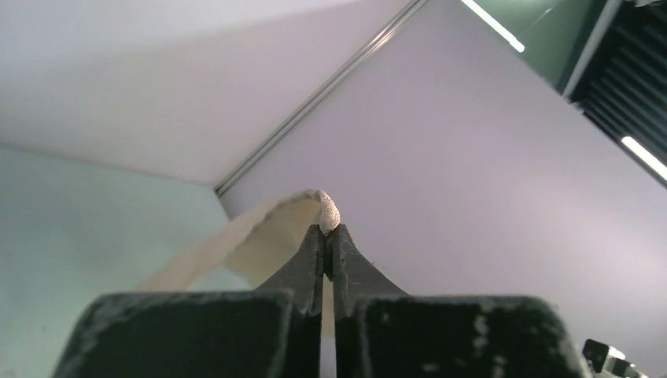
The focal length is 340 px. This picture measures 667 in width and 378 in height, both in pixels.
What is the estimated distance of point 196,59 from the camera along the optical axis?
28.75 inches

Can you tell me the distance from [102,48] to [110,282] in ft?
1.421

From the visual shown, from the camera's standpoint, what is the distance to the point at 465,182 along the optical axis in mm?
879

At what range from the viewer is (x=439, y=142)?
3.000 feet

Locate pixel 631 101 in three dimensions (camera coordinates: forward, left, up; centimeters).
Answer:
(101.4, -89.7, 27.0)

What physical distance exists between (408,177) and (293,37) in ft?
1.537

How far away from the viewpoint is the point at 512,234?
0.826 meters

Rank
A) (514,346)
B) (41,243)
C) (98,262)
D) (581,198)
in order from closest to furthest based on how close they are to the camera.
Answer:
1. (514,346)
2. (41,243)
3. (98,262)
4. (581,198)

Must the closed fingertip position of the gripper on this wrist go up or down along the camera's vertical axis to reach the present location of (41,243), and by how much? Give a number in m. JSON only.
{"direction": "down", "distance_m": 0.075}

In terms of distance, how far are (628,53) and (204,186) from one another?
1.343 meters

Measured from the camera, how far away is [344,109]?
3.387 ft

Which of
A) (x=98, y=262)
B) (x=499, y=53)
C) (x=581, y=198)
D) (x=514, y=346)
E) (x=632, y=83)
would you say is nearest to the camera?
(x=514, y=346)

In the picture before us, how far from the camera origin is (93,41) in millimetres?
594

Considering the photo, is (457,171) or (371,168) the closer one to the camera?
(457,171)

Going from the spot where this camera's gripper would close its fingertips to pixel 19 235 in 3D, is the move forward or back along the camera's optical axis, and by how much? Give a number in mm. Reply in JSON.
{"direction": "forward", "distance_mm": 413}

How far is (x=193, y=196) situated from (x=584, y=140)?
3.434 feet

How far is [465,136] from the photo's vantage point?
89.3 centimetres

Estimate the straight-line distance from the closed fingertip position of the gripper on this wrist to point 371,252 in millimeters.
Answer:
815

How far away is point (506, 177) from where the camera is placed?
2.779ft

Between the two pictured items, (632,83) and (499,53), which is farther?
(632,83)

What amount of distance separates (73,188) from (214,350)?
85.8cm

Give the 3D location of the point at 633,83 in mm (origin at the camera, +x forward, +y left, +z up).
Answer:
(997, -888, 319)

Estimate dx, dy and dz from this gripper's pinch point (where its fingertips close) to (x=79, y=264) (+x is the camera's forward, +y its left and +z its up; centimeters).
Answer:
(46.1, 46.5, -11.7)

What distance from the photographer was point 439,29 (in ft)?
3.114

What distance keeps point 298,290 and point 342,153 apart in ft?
3.115

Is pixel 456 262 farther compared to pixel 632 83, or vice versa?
pixel 632 83

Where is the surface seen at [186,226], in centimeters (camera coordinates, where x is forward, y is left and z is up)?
(89.7, 39.7, -9.6)
